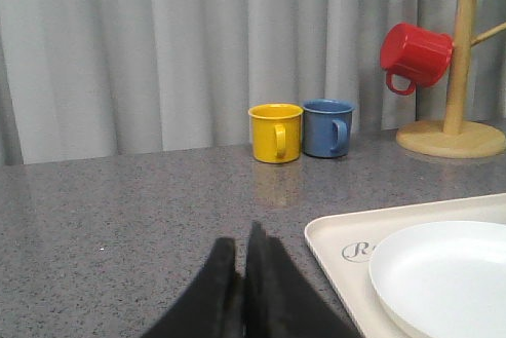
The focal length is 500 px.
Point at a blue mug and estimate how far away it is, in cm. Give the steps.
Location: (327, 116)
Endpoints: (303, 128), (350, 128)
Apparent span = 350 - 303 = 47 px
Real span ≈ 6.6 cm
Depth = focal length × real span / apparent span = 500 × 6.6 / 47 = 70.2 cm
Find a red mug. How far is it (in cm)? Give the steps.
Location: (417, 54)
Endpoints: (381, 52), (444, 70)
Apparent span = √((444 - 381)² + (70 - 52)²) = 66 px
Real span ≈ 8.9 cm
Depth = focal length × real span / apparent span = 500 × 8.9 / 66 = 67.4 cm
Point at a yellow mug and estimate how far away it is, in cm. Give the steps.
Location: (275, 121)
Endpoints: (253, 133), (300, 133)
Apparent span = 300 - 253 = 47 px
Real span ≈ 6.5 cm
Depth = focal length × real span / apparent span = 500 × 6.5 / 47 = 69.1 cm
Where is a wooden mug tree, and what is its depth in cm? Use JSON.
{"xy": [453, 137], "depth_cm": 73.2}
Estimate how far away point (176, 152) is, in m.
0.76
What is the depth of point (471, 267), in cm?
42.7
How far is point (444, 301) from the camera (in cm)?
38.6
